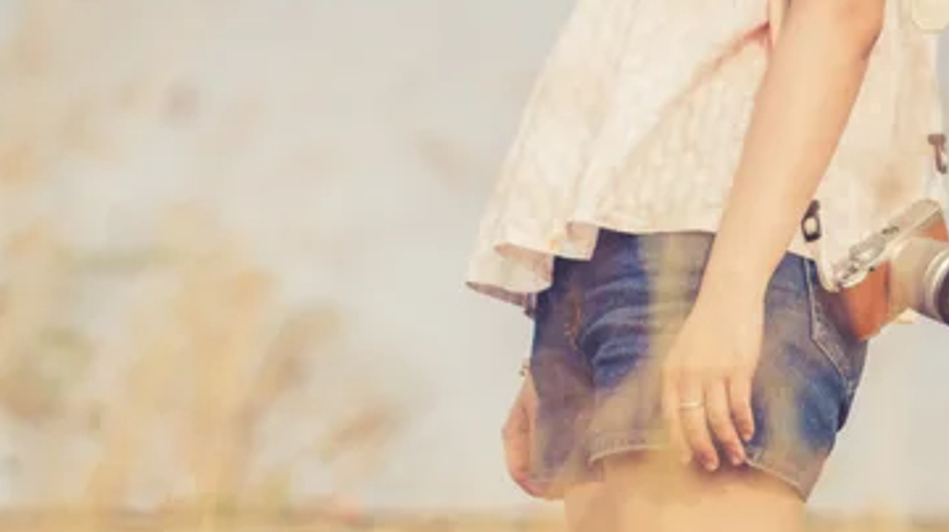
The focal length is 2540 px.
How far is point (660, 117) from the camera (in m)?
2.146
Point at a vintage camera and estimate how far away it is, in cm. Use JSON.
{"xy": [913, 275], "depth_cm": 207.7}
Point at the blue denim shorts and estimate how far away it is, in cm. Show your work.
Pixel: (633, 341)
Edges: (533, 351), (860, 375)
Size in pixels = √((860 − 533)² + (375 − 351)²) = 328 px
Physical size ≈ 27.2 cm
Distance = focal length × physical size / size in pixels = 2540 × 27.2 / 328 = 210.6 cm
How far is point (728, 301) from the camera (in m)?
2.028
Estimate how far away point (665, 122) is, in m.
2.155
